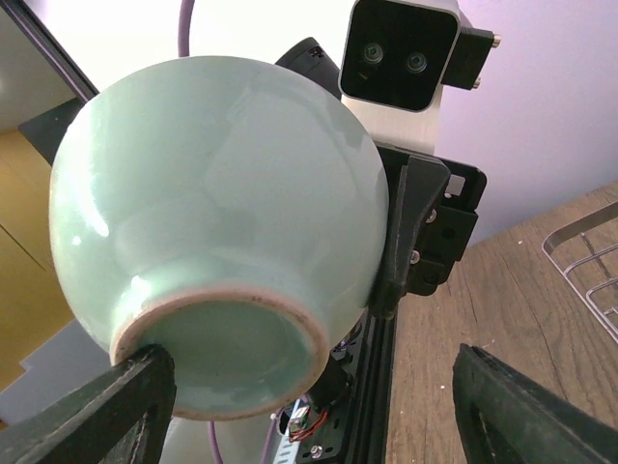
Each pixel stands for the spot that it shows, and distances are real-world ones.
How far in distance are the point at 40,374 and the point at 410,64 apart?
3175 mm

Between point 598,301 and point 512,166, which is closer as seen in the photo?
point 598,301

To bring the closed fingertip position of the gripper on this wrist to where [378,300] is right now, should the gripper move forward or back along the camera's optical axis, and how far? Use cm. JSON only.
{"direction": "forward", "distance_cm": 2.1}

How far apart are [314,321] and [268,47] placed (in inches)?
24.58

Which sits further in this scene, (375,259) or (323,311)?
(375,259)

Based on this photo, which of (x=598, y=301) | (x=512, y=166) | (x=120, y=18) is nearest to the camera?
(x=598, y=301)

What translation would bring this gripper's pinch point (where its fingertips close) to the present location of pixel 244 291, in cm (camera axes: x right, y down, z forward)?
(-1.5, -2.2, -1.5)

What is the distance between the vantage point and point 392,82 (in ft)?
0.53

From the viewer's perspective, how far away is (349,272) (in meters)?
0.11

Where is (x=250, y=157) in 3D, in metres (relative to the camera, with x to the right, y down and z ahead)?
(-0.014, -0.018, 0.092)

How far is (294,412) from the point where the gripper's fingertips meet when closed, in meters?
0.48

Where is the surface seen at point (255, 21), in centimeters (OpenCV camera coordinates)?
(-8.4, -33.9, 60.4)

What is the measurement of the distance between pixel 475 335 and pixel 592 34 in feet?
1.46

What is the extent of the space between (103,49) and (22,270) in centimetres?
264.5

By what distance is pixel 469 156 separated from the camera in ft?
2.07

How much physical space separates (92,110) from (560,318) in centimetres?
45.5

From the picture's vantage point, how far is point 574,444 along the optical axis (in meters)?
0.05

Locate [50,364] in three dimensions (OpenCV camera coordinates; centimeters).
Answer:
(-177.1, 91.8, 257.4)

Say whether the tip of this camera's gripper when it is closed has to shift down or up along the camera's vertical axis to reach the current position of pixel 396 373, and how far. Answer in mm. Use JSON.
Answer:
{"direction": "down", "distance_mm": 149}

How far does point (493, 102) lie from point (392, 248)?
0.57 meters

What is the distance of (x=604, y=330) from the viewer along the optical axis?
0.35m

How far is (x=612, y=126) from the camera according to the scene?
1.824 ft

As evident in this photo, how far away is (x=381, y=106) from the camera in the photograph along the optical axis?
172 mm

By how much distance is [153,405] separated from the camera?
8.3 cm

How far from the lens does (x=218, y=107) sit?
9.5 cm

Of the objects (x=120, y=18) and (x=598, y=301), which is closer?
(x=598, y=301)

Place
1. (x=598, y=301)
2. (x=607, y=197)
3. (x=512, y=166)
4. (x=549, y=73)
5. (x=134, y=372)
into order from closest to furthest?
(x=134, y=372) < (x=598, y=301) < (x=607, y=197) < (x=549, y=73) < (x=512, y=166)
